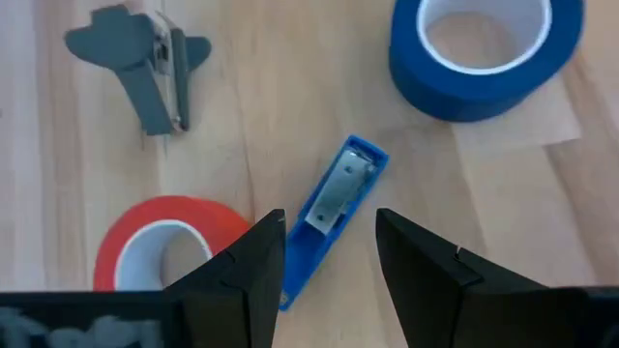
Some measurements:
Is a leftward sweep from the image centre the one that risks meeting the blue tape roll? No.
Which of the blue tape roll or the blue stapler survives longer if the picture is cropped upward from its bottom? The blue tape roll.
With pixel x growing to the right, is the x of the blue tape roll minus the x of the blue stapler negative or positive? Positive.
